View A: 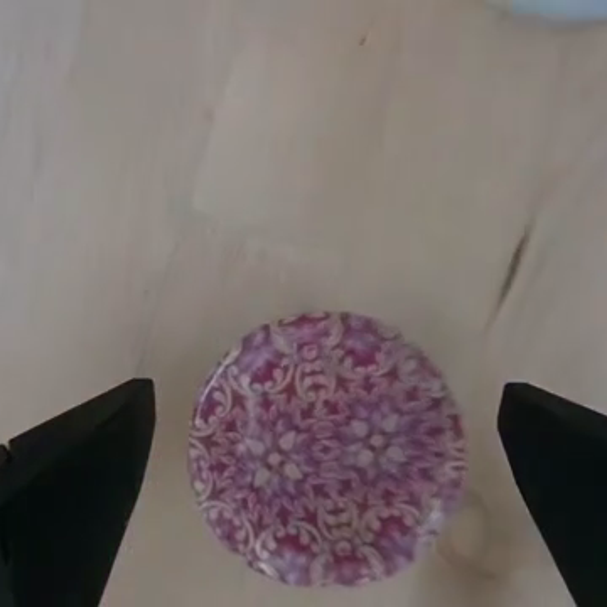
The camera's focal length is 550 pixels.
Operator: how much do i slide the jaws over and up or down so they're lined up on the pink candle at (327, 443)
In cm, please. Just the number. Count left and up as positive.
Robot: (0, -1)
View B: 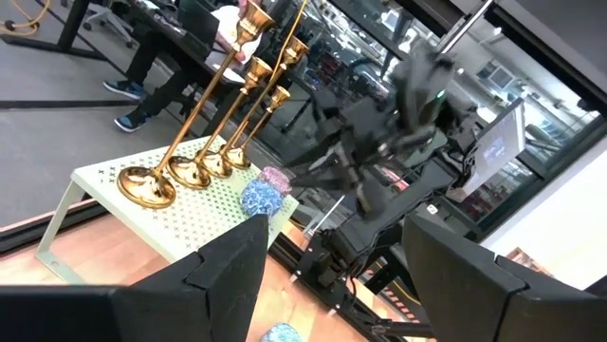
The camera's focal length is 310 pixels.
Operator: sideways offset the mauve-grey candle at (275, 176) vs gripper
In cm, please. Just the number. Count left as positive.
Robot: 7
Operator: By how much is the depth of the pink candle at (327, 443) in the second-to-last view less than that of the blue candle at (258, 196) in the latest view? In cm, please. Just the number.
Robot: 35
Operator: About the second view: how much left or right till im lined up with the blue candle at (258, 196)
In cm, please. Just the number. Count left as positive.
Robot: 8
